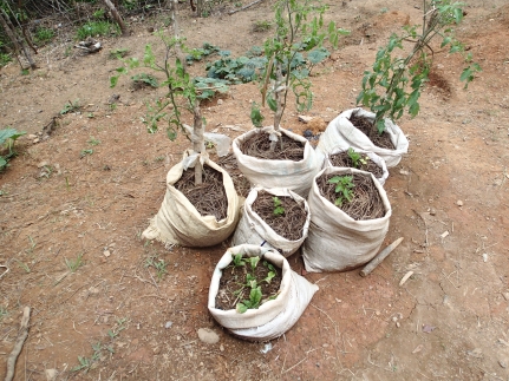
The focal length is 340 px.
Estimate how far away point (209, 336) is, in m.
1.70
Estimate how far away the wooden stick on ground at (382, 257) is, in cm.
208.6
